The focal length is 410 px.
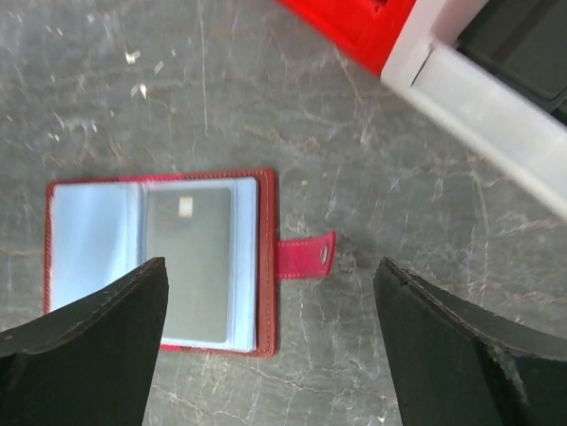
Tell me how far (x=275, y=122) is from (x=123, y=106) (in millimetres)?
104

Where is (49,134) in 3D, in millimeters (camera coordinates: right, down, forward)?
(-160, -54, 278)

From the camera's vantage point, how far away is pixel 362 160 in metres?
0.22

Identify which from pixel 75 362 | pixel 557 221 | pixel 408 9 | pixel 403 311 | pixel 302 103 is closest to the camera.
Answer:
pixel 75 362

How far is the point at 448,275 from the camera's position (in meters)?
0.20

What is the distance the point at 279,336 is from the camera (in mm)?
224

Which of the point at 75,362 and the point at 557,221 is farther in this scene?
the point at 557,221

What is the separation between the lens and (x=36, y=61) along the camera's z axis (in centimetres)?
28.6

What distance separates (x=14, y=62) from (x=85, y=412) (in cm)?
29.9

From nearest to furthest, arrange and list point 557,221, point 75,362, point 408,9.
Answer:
point 75,362
point 408,9
point 557,221

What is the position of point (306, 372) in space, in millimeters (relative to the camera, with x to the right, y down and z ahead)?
(12, 85, 219)

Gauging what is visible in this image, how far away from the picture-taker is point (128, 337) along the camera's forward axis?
106 mm

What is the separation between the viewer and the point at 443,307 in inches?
3.81

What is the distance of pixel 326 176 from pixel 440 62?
8.0cm

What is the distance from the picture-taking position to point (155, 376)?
9.54 inches

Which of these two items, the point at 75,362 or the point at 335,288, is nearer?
the point at 75,362

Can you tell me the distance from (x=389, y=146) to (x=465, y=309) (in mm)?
134

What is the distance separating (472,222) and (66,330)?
0.18 m

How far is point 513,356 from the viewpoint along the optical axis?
6.4 cm

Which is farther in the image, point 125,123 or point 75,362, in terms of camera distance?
point 125,123

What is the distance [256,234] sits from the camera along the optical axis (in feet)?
0.74

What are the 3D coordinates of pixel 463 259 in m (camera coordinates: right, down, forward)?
(0.089, 0.023, 0.202)

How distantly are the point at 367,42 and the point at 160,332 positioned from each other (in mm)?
148
